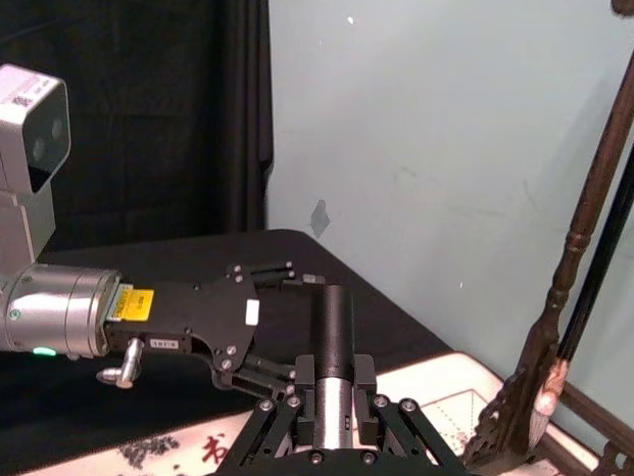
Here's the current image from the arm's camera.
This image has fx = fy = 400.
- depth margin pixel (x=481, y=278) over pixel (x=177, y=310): 7 in
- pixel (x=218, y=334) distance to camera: 10 in
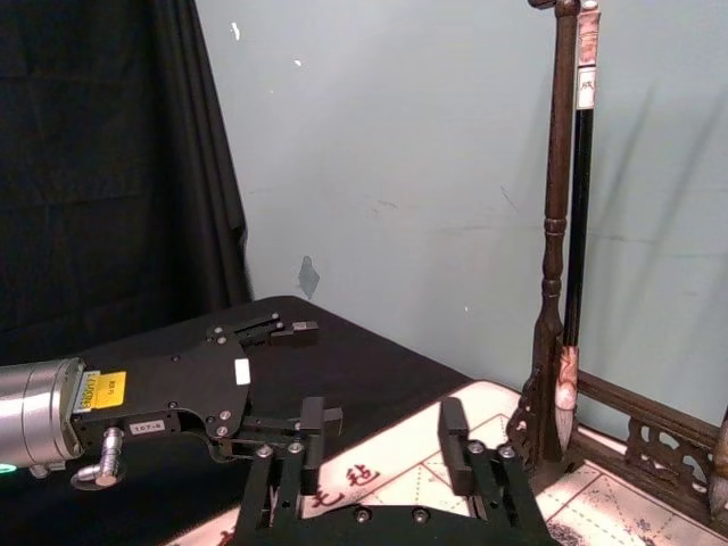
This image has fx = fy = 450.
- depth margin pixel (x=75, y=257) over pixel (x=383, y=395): 11 in
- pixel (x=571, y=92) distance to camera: 10 in
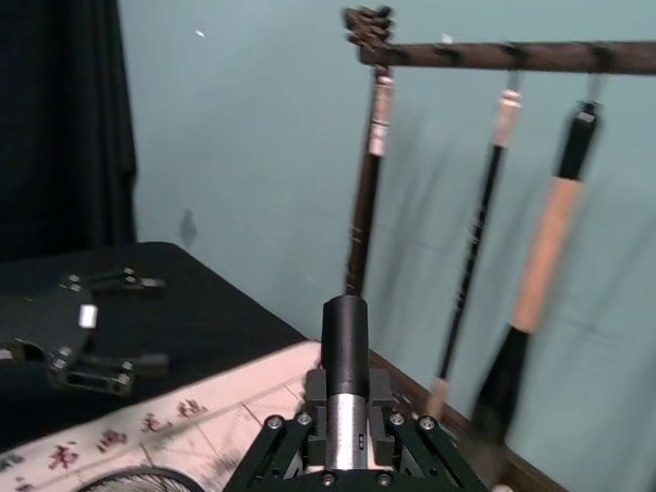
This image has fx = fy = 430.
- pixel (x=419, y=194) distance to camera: 17 in
